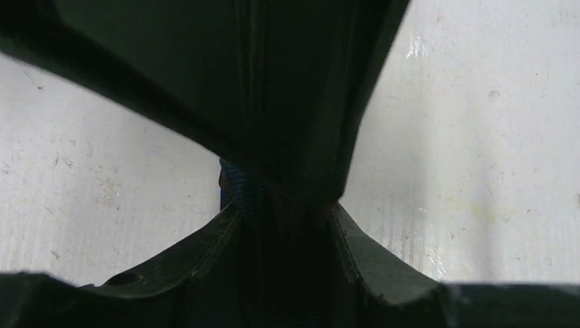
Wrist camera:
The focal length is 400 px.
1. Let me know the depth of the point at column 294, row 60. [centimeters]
That's 7.4 cm.
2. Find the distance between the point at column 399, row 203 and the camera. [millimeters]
I'd estimate 162 mm.
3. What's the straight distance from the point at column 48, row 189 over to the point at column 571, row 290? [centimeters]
About 17.8 cm.
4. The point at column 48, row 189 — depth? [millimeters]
Maybe 162 mm.
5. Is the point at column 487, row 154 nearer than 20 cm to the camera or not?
Yep
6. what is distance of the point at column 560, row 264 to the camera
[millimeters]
Somewhere near 158 mm.
